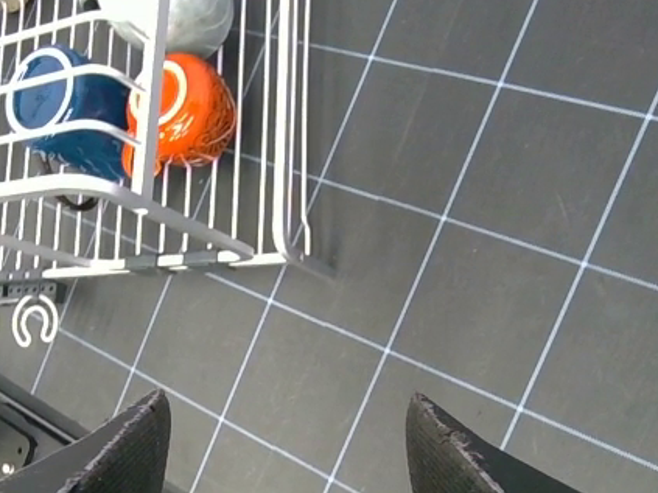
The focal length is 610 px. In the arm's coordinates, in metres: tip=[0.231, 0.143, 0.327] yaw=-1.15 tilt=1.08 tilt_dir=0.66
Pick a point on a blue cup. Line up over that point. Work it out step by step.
Blue cup: at (89, 95)
Where the gripper would land: (474, 415)
Gap right in the picture ≈ -0.256 m
Gap up in the picture ≈ 0.241 m
Picture right, in the arm's axes = (cos(yaw), sin(yaw)) = (cos(-1.15), sin(-1.15)) = (0.408, -0.913)
Picture up, in the arm's axes = (-sin(yaw), cos(yaw)) = (0.913, 0.408)
Move = gap right × picture right + gap up × picture up = -0.256 × (0.408, -0.913) + 0.241 × (0.913, 0.408) = (0.116, 0.332) m
Target = tip + move = (0.231, 0.143) + (0.116, 0.332) = (0.347, 0.475) m
Length of the move = √(0.116² + 0.332²) = 0.352 m
Lined up before the move (within 0.02 m)? 0.352 ≥ 0.02, so no
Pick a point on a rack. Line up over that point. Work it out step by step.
Rack: at (235, 212)
Where the gripper would land: (474, 415)
Gap right in the picture ≈ -0.186 m
Gap up in the picture ≈ 0.171 m
Picture right, in the arm's axes = (cos(yaw), sin(yaw)) = (cos(-1.15), sin(-1.15)) = (0.408, -0.913)
Picture up, in the arm's axes = (-sin(yaw), cos(yaw)) = (0.913, 0.408)
Move = gap right × picture right + gap up × picture up = -0.186 × (0.408, -0.913) + 0.171 × (0.913, 0.408) = (0.080, 0.240) m
Target = tip + move = (0.231, 0.143) + (0.080, 0.240) = (0.311, 0.383) m
Length of the move = √(0.080² + 0.240²) = 0.253 m
Lined up before the move (within 0.02 m)? 0.253 ≥ 0.02, so no
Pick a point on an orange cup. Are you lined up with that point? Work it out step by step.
Orange cup: at (196, 125)
Where the gripper would land: (474, 415)
Gap right in the picture ≈ -0.179 m
Gap up in the picture ≈ 0.215 m
Picture right, in the arm's axes = (cos(yaw), sin(yaw)) = (cos(-1.15), sin(-1.15)) = (0.408, -0.913)
Picture up, in the arm's axes = (-sin(yaw), cos(yaw)) = (0.913, 0.408)
Move = gap right × picture right + gap up × picture up = -0.179 × (0.408, -0.913) + 0.215 × (0.913, 0.408) = (0.123, 0.251) m
Target = tip + move = (0.231, 0.143) + (0.123, 0.251) = (0.354, 0.394) m
Length of the move = √(0.123² + 0.251²) = 0.280 m
Lined up (within 0.02 m)? 0.280 ≥ 0.02, so no
